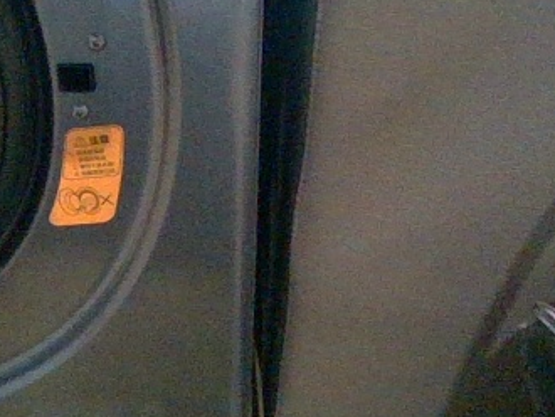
Please determine how far apart the spot at pixel (332, 300) and the yellow sticker at (88, 175) are.
I get 16.9 centimeters.
From the camera, how far is the yellow sticker at (88, 175)?
About 34.1 centimeters.
Give an estimate of the distance between the spot at pixel (234, 152) and the spot at pixel (517, 63).
Approximately 14.1 centimeters.
distance the spot at pixel (111, 365) and the spot at pixel (209, 300)
Around 8.3 centimeters.
